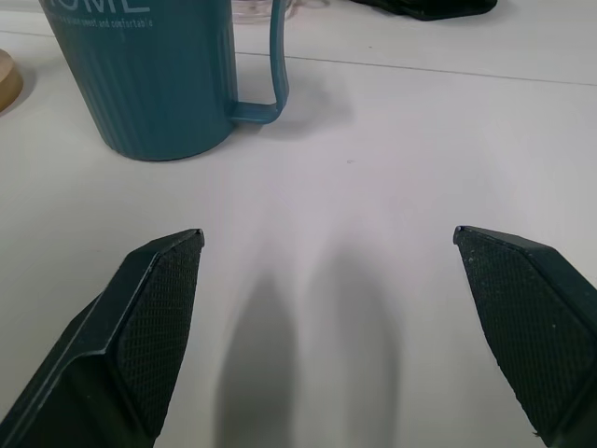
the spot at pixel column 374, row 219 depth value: 0.166 m
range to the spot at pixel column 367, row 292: 0.141 m
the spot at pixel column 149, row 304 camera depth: 0.067 m
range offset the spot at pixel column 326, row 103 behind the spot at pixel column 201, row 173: 0.047 m
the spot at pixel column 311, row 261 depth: 0.150 m
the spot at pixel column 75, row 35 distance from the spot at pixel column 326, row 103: 0.140 m
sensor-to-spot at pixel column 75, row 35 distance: 0.146 m
